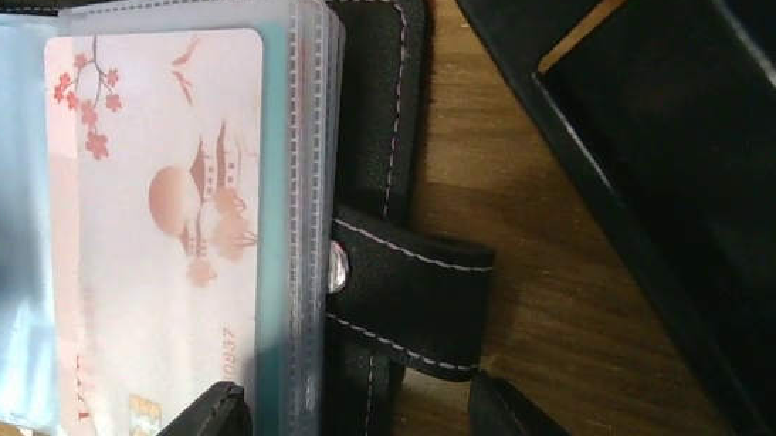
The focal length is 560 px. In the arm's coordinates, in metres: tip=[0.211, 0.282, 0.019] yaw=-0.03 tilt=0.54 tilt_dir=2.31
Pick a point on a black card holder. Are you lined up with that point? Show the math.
Black card holder: pixel (407, 308)
Going straight down, the gripper lands at: (367, 406)
Gap right in the image ≈ 0.009 m
Gap up in the image ≈ 0.019 m
Image right, in the arm's axes = (cos(yaw), sin(yaw)) = (cos(-0.03), sin(-0.03)) = (1.000, -0.030)
Image up, in the arm's axes = (-sin(yaw), cos(yaw)) = (0.030, 1.000)
Move = gap right · image right + gap up · image up = 0.009 · (1.000, -0.030) + 0.019 · (0.030, 1.000) = (0.010, 0.019) m
New position = tip + move = (0.211, 0.282) + (0.010, 0.019) = (0.221, 0.301) m
Distance to move = √(0.010² + 0.019²) = 0.021 m
Lined up (within 0.02 m)? 0.021 ≥ 0.02, so no
